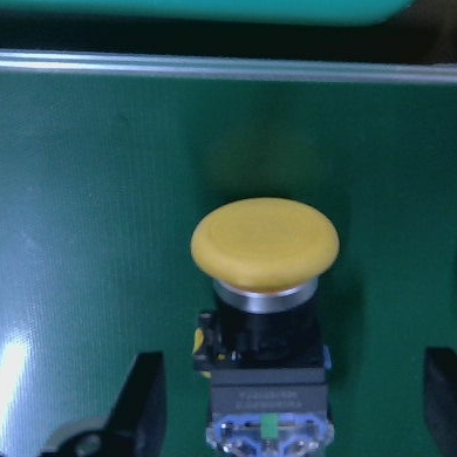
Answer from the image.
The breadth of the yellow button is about 3.7 centimetres.
